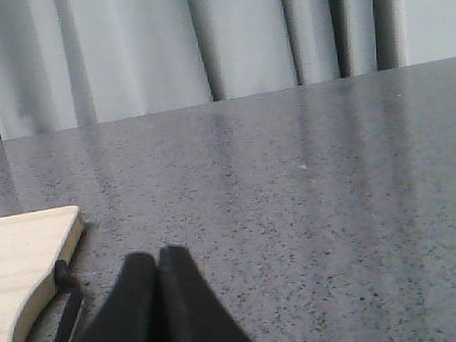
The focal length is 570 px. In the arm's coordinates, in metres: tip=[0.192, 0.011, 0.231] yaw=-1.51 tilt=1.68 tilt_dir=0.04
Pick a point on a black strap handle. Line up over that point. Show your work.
Black strap handle: pixel (42, 341)
Going straight down, the gripper lands: below the image
Error right in the image ~ -0.091 m
Error up in the image ~ 0.171 m
Image right, in the arm's axes = (cos(yaw), sin(yaw)) = (cos(-1.51), sin(-1.51)) = (0.061, -0.998)
Image up, in the arm's axes = (-sin(yaw), cos(yaw)) = (0.998, 0.061)
Move = error right * image right + error up * image up = -0.091 * (0.061, -0.998) + 0.171 * (0.998, 0.061) = (0.165, 0.101) m
Goal = tip + move = (0.192, 0.011) + (0.165, 0.101) = (0.357, 0.112) m
Length of the move = sqrt(0.165**2 + 0.101**2) = 0.193 m
Already lined up (within 0.02 m)? 0.193 >= 0.02, so no
